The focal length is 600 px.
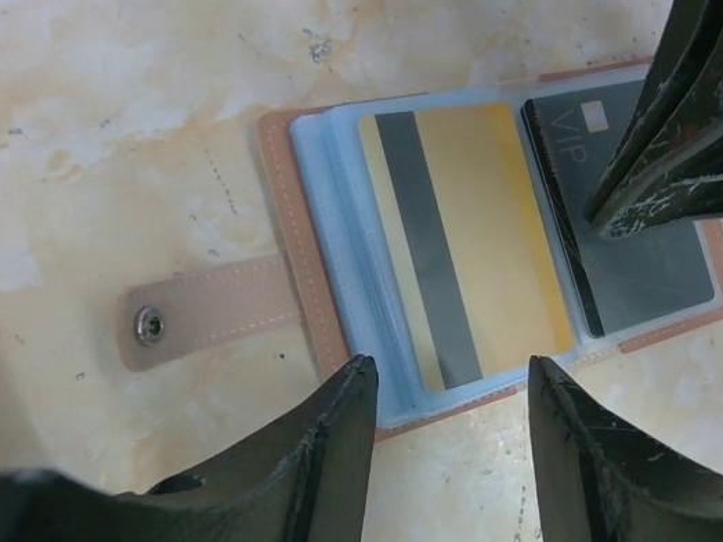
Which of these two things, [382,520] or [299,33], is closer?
[382,520]

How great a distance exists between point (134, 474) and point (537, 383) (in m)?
0.11

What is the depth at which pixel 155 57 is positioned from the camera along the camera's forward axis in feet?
0.62

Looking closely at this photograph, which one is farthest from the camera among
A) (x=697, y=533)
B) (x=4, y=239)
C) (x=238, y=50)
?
(x=238, y=50)

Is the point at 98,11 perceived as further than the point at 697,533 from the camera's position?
Yes

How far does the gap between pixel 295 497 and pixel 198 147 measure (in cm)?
13.7

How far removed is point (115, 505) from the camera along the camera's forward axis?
41mm

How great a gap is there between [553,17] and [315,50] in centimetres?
9.2

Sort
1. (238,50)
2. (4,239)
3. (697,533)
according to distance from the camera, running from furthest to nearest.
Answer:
(238,50)
(4,239)
(697,533)

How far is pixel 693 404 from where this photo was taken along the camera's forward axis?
0.20 meters

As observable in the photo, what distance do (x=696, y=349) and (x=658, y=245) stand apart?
44 mm

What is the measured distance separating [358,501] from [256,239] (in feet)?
0.30

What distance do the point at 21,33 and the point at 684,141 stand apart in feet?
0.59

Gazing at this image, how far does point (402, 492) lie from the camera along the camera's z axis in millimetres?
181

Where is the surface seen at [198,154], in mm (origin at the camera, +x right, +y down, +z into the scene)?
(-47, -34, 187)

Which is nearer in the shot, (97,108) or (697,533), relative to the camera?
(697,533)

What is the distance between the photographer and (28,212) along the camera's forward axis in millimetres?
177

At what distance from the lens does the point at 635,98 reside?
8.24 inches

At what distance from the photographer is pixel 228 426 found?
0.577 feet

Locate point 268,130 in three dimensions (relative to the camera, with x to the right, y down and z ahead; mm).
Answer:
(-27, -42, 189)

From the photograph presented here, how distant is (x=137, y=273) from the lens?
0.586 feet

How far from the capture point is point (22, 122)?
0.18m

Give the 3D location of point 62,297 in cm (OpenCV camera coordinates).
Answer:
(-8.0, 0.8, 17.4)
